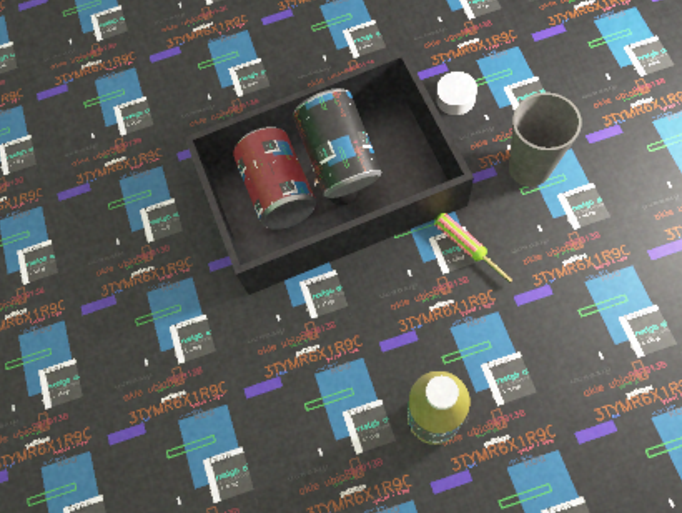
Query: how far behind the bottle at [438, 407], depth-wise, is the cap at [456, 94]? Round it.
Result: Approximately 11 in.
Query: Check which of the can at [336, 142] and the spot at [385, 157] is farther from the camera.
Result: The spot at [385, 157].
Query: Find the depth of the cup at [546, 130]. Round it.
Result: Approximately 34 in.
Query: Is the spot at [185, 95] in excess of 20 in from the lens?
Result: Yep.
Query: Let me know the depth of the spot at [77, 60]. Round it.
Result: Approximately 41 in.
